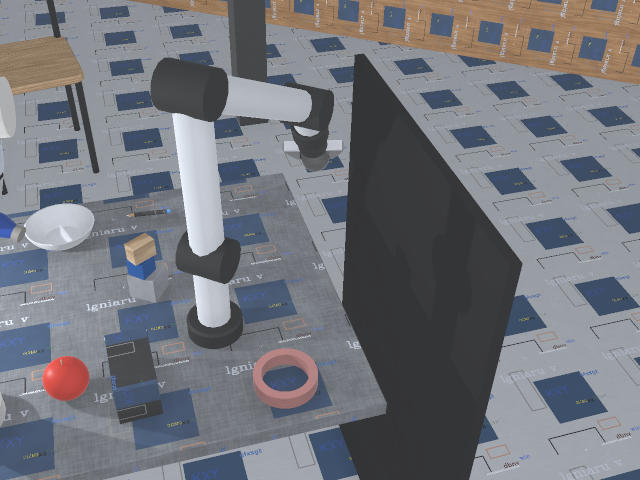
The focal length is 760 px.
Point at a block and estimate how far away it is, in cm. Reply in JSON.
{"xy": [140, 249], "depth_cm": 128.7}
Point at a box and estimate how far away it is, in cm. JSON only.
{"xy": [133, 375], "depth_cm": 112.5}
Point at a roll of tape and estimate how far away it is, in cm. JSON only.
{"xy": [289, 396], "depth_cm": 116.4}
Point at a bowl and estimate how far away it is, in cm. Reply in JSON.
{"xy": [59, 226], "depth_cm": 150.3}
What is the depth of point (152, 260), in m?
1.322
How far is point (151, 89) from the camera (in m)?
0.986
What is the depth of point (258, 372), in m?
1.199
